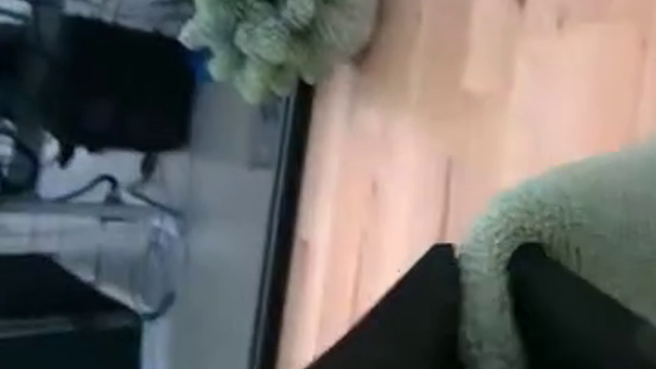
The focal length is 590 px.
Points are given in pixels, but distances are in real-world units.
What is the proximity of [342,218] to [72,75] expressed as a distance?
2.287m

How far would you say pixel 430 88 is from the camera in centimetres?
45.5

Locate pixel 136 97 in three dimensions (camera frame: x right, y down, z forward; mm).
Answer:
(-794, -372, 2683)

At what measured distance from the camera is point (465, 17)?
43.0 cm

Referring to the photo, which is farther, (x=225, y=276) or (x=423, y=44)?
(x=225, y=276)

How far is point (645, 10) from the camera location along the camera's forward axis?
1.030ft

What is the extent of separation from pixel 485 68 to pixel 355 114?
0.488ft

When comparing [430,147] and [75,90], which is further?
[75,90]

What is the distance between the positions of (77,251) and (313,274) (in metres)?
2.703

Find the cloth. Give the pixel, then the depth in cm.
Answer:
(483, 273), 8.9 cm

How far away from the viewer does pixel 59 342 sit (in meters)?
2.450

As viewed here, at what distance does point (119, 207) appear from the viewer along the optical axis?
9.221 feet

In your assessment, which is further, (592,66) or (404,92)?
(404,92)

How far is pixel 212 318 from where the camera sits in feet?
8.118

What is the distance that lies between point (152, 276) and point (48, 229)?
20.28 inches

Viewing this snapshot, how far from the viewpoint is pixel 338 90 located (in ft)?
1.810

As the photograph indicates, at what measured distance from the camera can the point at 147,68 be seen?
8.842 ft

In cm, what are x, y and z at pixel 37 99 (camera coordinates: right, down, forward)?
(-110.1, -33.3, 250.5)
